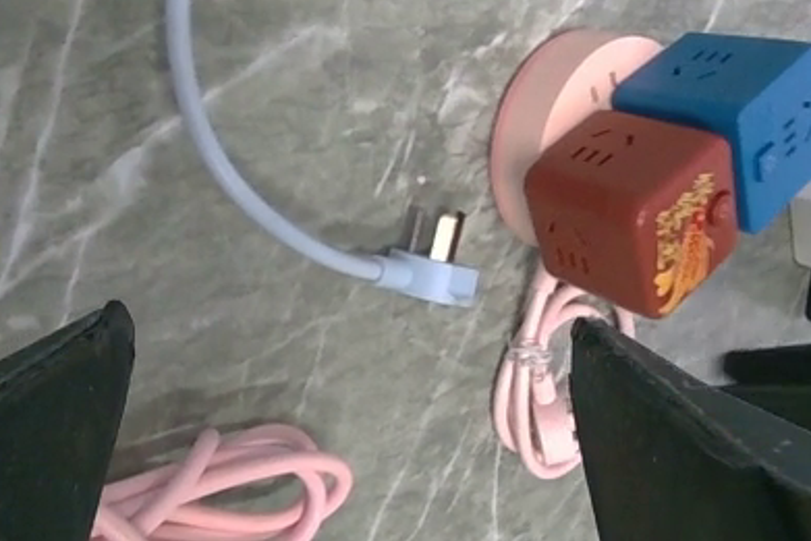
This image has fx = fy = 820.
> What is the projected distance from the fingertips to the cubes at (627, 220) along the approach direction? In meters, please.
0.103 m in the pointing direction.
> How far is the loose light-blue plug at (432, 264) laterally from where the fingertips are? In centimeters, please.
Something like 2.4 cm to the right.
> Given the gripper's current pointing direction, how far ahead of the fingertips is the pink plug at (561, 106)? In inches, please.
About 6.4 in along the axis.
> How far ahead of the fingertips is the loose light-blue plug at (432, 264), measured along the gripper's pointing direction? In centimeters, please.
10.5 cm along the approach axis.
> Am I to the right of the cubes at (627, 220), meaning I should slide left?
nope
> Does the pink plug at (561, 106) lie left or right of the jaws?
From what I can see, right.
